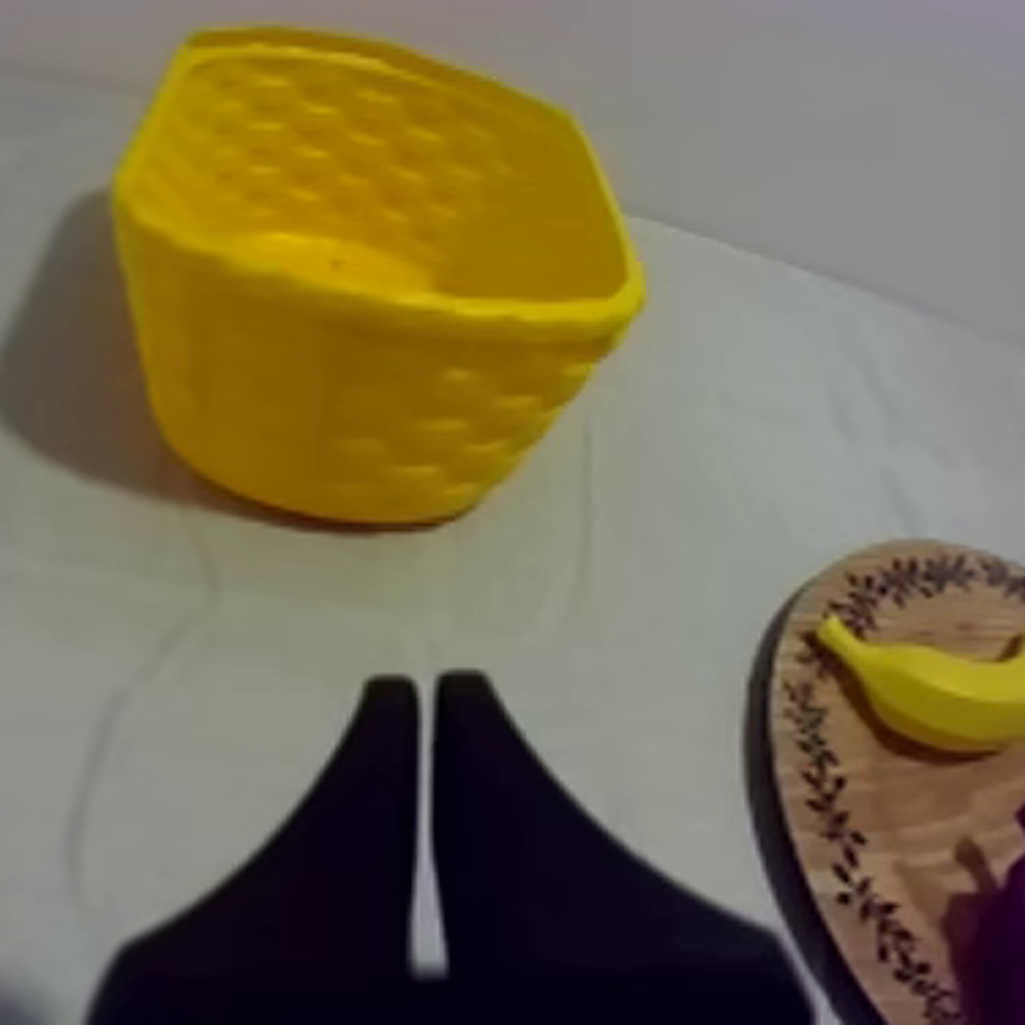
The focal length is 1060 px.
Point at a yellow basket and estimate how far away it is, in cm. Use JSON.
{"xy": [342, 383], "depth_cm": 34.1}
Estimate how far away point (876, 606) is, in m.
0.443
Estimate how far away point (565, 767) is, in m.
0.352
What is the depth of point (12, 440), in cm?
39.5
